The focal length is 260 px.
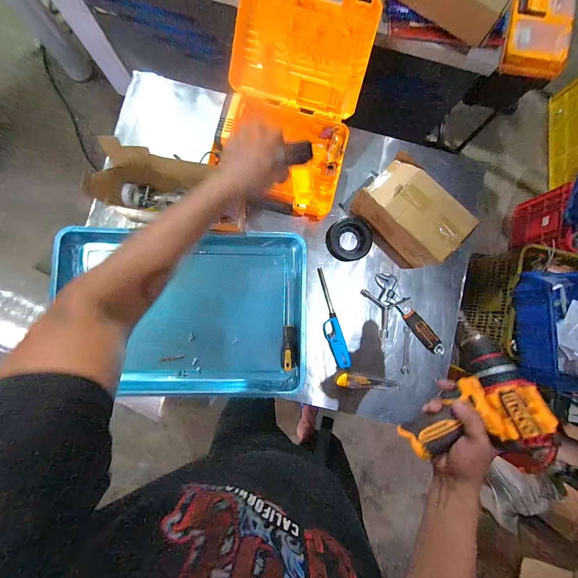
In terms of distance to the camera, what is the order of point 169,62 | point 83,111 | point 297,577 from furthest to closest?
point 83,111 → point 169,62 → point 297,577

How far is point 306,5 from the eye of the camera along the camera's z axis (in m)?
0.62

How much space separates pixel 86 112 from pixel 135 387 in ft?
5.22

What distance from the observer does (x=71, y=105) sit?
1.43 metres

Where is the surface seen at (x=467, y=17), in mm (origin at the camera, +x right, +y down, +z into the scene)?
(393, -597, 582)

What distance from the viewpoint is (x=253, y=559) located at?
0.676 feet

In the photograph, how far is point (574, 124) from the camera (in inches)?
56.41

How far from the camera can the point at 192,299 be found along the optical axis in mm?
664

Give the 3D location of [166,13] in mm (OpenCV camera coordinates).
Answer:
(-345, -776, 744)

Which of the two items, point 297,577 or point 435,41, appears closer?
point 297,577

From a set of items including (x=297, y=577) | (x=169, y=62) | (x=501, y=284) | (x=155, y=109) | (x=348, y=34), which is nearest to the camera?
(x=297, y=577)

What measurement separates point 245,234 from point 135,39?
2.394 ft

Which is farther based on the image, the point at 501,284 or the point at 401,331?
the point at 501,284

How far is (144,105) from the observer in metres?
0.71

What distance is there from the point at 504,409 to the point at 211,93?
3.079 feet

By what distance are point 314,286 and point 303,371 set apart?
0.22 m

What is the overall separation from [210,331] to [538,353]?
128.9 centimetres

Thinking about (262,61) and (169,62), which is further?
(169,62)

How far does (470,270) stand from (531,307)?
403 millimetres

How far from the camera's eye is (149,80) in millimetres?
714

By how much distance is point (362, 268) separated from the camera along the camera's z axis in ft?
2.28

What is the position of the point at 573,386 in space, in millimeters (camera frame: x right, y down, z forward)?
(1213, 415, 1128)

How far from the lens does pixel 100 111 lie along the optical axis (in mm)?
1400
